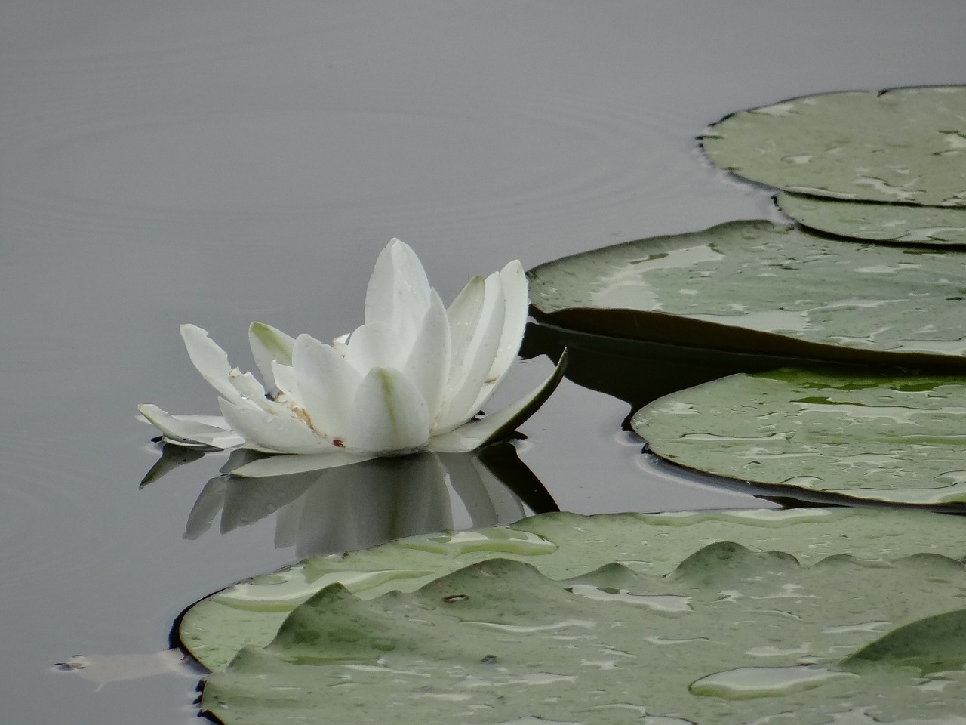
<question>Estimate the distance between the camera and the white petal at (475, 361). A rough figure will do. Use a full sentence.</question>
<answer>The z-distance from the camera to the white petal at (475, 361) is 534mm.</answer>
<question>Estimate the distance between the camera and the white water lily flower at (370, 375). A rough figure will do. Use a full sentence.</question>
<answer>The z-distance from the camera to the white water lily flower at (370, 375) is 512mm.</answer>
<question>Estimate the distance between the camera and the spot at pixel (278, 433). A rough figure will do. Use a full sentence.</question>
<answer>The z-distance from the camera to the spot at pixel (278, 433) is 532mm.</answer>
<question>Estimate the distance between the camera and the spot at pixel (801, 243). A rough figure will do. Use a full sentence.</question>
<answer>The z-distance from the camera to the spot at pixel (801, 243) is 677mm.</answer>
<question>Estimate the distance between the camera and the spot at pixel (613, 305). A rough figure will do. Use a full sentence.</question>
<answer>The z-distance from the camera to the spot at pixel (613, 305) is 628mm.</answer>
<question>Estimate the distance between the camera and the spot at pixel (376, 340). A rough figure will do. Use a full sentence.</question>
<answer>The z-distance from the camera to the spot at pixel (376, 340) is 520mm.</answer>
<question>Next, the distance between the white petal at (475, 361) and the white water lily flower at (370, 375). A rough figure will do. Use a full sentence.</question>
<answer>Taking depth into account, the white petal at (475, 361) and the white water lily flower at (370, 375) are 37mm apart.</answer>
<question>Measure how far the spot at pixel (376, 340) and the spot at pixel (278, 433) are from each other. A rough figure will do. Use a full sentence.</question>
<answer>Taking depth into account, the spot at pixel (376, 340) and the spot at pixel (278, 433) are 42mm apart.</answer>
